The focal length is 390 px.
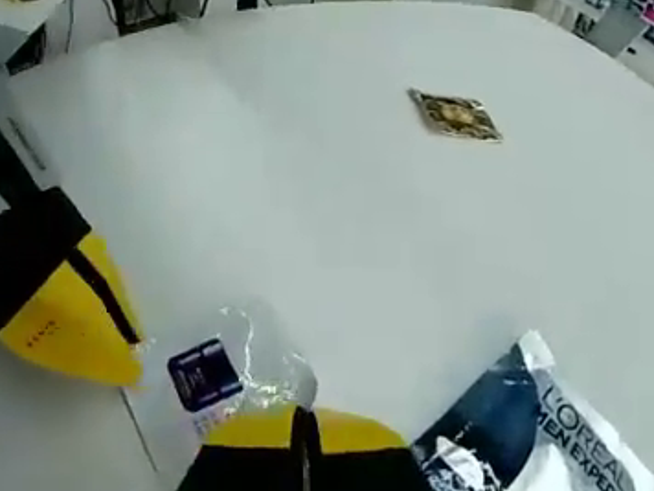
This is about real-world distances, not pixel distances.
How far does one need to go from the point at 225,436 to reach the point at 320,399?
0.159 ft

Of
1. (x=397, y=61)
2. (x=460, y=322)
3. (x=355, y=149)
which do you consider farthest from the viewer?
(x=397, y=61)

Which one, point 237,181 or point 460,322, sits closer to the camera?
point 460,322

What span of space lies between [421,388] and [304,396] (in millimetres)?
43

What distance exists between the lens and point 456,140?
0.819ft

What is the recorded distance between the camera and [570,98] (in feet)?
1.187

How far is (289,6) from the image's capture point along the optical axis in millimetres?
432

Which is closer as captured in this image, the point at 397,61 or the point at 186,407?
the point at 186,407

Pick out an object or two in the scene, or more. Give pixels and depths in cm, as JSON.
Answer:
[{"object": "gold packet", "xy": [460, 113], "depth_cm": 27.6}, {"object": "sachet", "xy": [219, 370], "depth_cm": 12.9}]

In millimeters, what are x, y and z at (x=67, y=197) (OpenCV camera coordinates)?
(-97, -18, 121)

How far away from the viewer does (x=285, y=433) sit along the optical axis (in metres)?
0.090

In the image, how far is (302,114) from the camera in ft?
0.804

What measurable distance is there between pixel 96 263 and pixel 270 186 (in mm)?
99

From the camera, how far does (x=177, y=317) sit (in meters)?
0.141

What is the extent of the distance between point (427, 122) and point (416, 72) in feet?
0.299

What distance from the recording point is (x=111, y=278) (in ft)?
0.408

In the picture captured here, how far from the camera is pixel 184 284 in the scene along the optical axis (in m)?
0.151

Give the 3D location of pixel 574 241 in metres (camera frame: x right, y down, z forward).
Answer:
(0.149, -0.002, 0.198)
